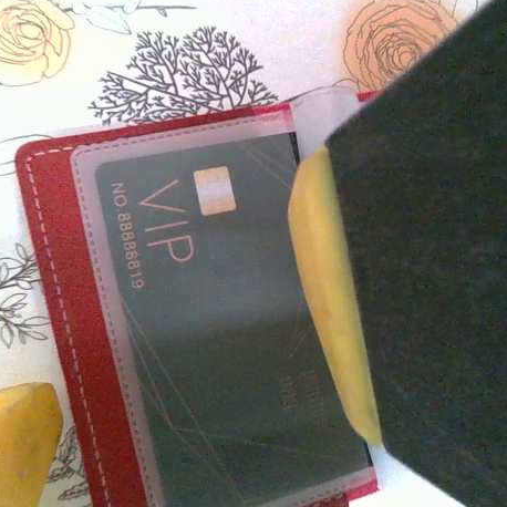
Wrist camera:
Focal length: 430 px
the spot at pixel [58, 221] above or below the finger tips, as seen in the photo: Above.
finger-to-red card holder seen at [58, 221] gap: 63 millimetres.
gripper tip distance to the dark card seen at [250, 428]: 15 millimetres.
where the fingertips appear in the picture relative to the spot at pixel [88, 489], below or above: Above.
